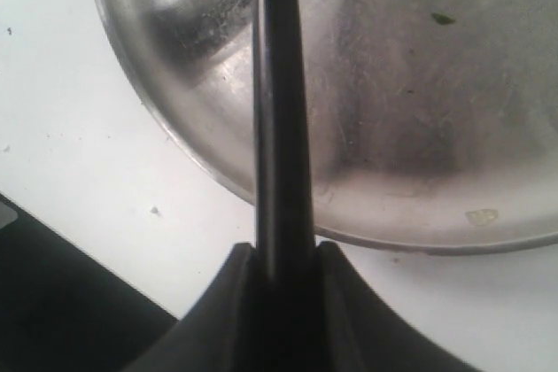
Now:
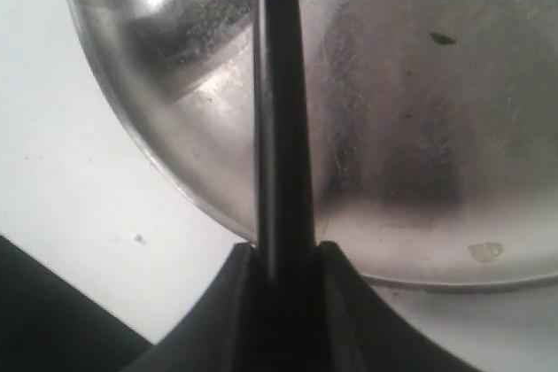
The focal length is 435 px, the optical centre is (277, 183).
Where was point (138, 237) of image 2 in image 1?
[154, 209]
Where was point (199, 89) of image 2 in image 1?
[214, 69]
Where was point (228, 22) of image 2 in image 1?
[240, 5]
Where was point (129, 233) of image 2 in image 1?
[145, 204]
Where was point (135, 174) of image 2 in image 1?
[150, 150]
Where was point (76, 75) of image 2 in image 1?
[95, 56]
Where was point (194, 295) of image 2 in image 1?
[206, 263]
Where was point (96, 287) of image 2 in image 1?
[113, 257]
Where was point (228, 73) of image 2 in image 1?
[240, 52]
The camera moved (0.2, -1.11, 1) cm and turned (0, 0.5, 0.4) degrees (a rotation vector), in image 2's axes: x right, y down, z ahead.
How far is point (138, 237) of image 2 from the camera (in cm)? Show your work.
In image 1: (154, 209)
Lens distortion: small
With the camera's turn undone = (154, 209) rotated by (0, -0.5, -0.4) degrees = (150, 210)
Disparity in y = 210 − 237 = -27 px
Pixels from centre = 210 − 183 = 27 px
Depth = (focal length × move down − pixels from centre × move ahead) ÷ disparity = (435 × (-1.11) − 27 × 1) ÷ (-27) = (-482.85 − 27) ÷ (-27) = -509.85 ÷ (-27) = 18.9 cm
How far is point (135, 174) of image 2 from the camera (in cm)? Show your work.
In image 1: (150, 150)
Lens distortion: small
With the camera's turn undone = (150, 150) rotated by (0, -0.5, -0.4) degrees = (146, 151)
Disparity in y = 151 − 174 = -23 px
Pixels from centre = 151 − 183 = -32 px
Depth = (focal length × move down − pixels from centre × move ahead) ÷ disparity = (435 × (-1.11) − (-32) × 1) ÷ (-23) = (-482.85 − (-32)) ÷ (-23) = -450.85 ÷ (-23) = 19.6 cm
